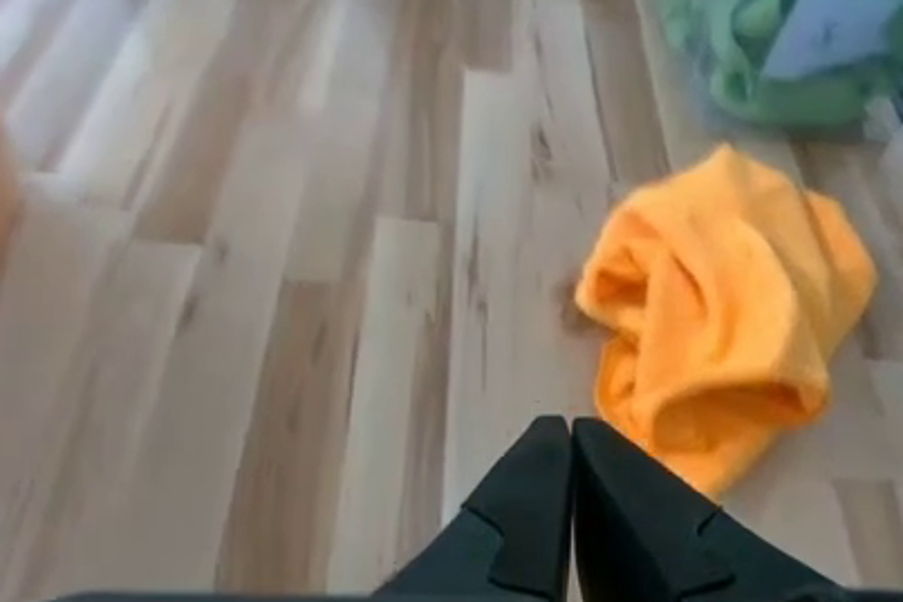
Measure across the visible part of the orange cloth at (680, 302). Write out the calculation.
True span ≈ 13.3 cm
Edges: (587, 256), (830, 377)
Apparent span = √((830 − 587)² + (377 − 256)²) = 271 px
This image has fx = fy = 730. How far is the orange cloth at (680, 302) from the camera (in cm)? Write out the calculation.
Depth = focal length × true span / apparent span = 730 × 13.3 / 271 = 35.8 cm
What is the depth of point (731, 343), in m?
0.337
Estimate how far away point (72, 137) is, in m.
0.415
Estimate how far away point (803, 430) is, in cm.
35.6
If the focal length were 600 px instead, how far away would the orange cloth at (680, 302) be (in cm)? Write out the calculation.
Depth = focal length × true span / apparent span = 600 × 13.3 / 271 = 29.4 cm
